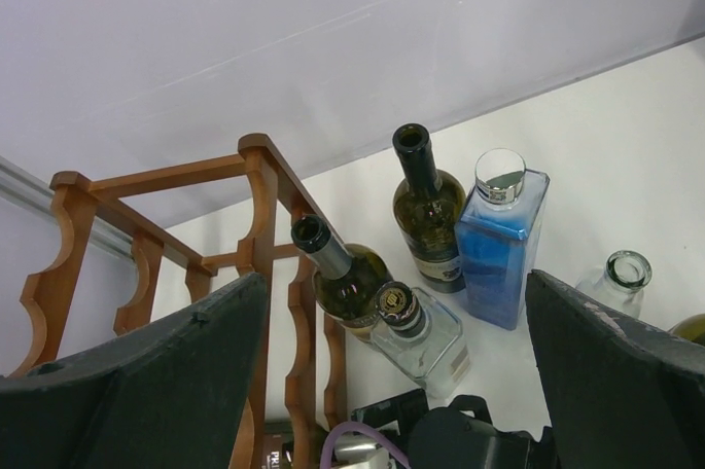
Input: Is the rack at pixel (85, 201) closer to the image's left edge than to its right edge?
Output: yes
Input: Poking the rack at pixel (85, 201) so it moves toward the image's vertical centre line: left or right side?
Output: left
